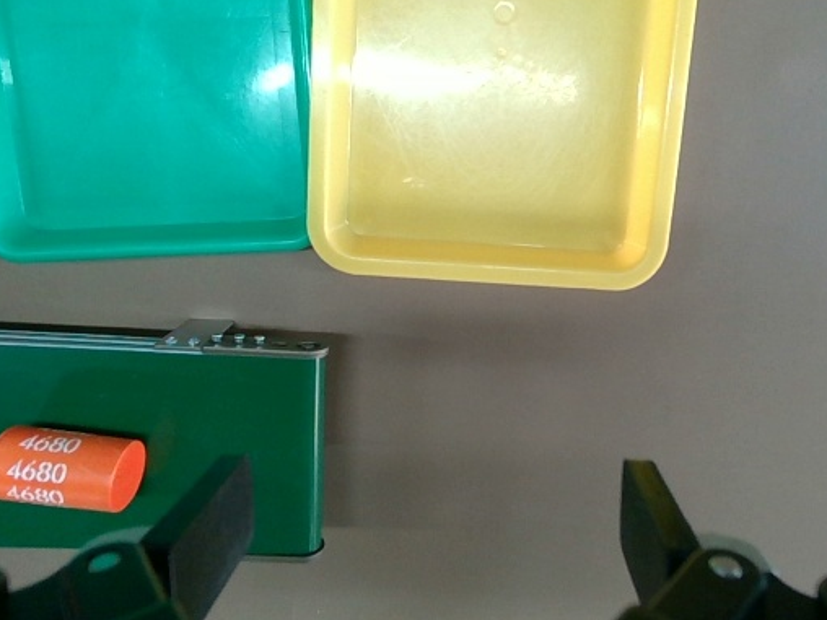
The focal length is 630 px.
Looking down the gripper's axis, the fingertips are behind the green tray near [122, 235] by 31.2 centimetres.
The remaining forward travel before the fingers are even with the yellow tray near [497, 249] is 32.5 centimetres.
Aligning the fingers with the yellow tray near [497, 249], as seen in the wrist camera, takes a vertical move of 1.9 centimetres up.
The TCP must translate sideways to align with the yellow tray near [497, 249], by 2.4 centimetres to the right.
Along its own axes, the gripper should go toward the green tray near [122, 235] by 25.6 centimetres to the left and 3.2 centimetres up.
